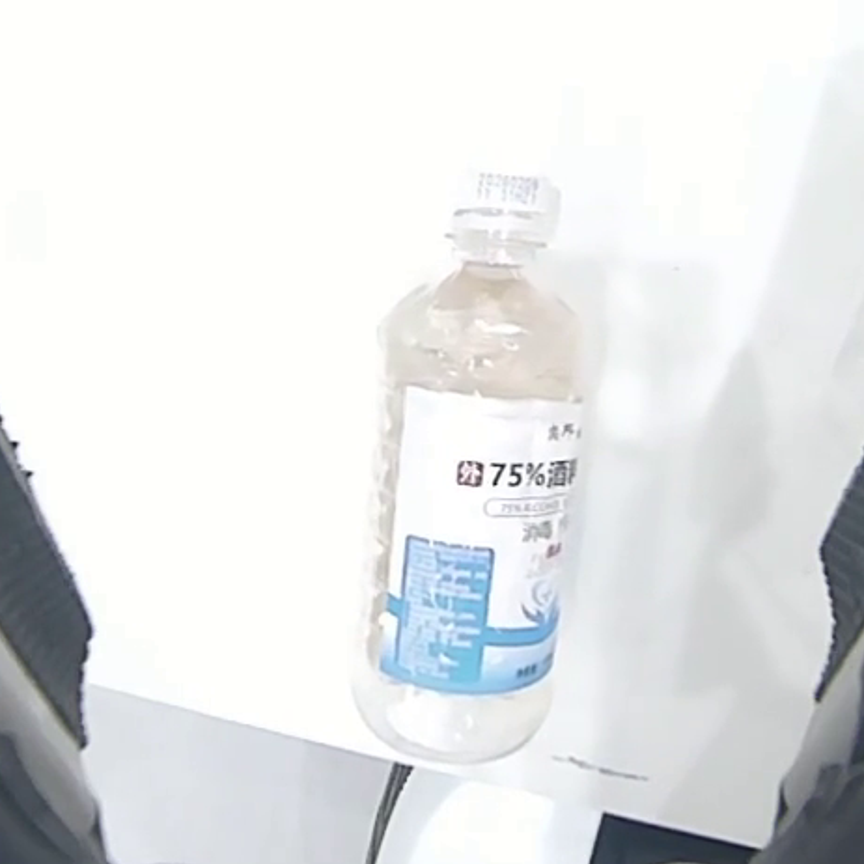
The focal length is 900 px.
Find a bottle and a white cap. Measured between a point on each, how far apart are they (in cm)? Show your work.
Bottle: at (476, 474), depth ≈ 25.5 cm
White cap: at (493, 200), depth ≈ 26.1 cm
Gap in the image plane ≈ 7.9 cm
Depth gap = 26.1 - 25.5 = 0.6 cm
Straight-line distance = sqrt(gap in the image plane^2 + depth gap^2) = sqrt(7.9^2 + 0.6^2) = 7.9 cm
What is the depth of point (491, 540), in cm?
25.9
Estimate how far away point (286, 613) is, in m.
0.34
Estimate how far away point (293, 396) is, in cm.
32.1
